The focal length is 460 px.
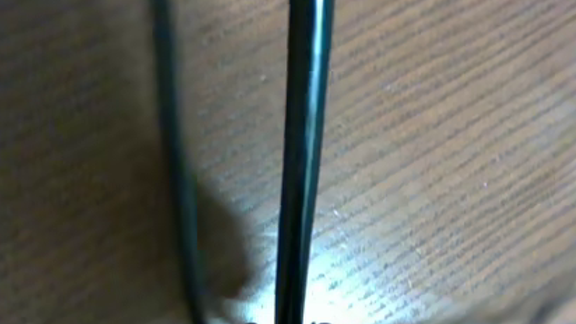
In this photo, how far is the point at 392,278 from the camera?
126mm

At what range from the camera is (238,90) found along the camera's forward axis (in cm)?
11.1

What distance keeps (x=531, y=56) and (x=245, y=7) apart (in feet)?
0.285

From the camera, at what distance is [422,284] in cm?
12.9

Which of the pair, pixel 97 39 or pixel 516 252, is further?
pixel 516 252

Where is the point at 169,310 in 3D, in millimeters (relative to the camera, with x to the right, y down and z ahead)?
(-29, 36, 108)

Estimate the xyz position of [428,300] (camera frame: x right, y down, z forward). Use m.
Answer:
(0.041, 0.041, 0.130)

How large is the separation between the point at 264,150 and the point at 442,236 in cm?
5.8

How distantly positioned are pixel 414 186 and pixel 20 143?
9.8 centimetres

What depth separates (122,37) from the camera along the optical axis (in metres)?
0.102

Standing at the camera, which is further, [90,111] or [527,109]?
[527,109]

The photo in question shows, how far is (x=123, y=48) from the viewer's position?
0.337 feet

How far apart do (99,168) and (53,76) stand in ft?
0.071

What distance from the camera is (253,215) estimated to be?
113mm

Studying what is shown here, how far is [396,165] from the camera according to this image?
0.408 feet

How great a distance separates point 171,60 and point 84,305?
0.195ft

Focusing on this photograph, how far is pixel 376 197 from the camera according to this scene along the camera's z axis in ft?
0.404

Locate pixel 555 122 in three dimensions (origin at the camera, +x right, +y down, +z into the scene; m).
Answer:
(0.083, -0.012, 0.140)

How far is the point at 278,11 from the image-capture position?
0.370 feet

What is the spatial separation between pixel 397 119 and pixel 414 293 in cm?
5.0

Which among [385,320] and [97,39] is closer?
[97,39]
